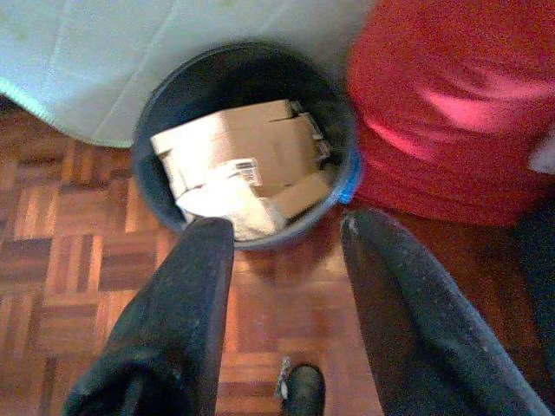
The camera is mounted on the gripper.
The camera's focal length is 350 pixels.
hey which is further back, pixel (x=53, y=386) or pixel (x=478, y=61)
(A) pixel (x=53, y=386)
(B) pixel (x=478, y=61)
(A)
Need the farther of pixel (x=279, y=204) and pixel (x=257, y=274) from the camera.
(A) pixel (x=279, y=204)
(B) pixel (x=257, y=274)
(B)
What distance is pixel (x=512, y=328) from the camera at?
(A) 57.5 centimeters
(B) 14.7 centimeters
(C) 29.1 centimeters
(A)
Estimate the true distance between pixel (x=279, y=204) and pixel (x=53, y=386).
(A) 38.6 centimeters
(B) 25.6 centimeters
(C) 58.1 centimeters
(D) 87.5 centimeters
(C)
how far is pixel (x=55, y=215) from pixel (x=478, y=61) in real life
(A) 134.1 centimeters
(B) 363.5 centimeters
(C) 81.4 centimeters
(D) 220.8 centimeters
(C)
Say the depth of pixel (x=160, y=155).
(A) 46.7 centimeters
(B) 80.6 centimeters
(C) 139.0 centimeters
(A)
